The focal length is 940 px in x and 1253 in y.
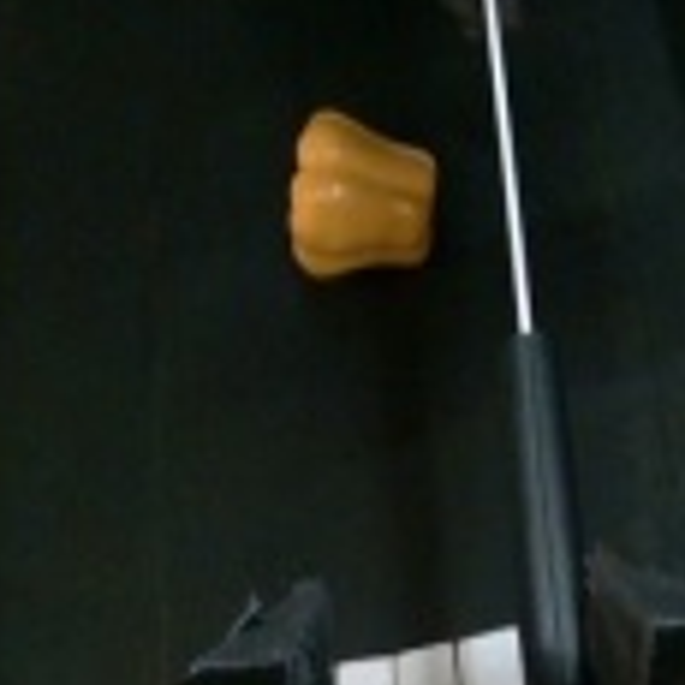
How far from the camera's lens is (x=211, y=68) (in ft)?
1.54

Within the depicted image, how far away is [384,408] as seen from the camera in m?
0.38

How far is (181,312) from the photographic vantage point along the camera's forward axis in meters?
0.43

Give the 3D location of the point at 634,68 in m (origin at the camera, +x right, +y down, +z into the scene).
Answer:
(0.120, -0.084, 0.388)

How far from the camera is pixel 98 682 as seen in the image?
389mm

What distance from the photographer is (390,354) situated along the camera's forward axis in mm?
388

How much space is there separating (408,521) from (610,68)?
0.537 ft

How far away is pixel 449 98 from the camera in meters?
0.42

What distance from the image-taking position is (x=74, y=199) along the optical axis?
18.76 inches

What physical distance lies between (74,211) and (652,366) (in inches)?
11.11

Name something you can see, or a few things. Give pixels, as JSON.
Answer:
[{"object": "dark handle", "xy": [550, 550]}]

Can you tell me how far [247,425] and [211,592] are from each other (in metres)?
0.06

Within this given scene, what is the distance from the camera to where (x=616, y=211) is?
0.37 meters

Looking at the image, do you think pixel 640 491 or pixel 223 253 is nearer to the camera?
pixel 640 491

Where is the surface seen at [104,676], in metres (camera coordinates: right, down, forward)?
(-0.099, 0.104, 0.389)

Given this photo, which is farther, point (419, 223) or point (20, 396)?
point (20, 396)

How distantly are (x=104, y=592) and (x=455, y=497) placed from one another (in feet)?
0.51
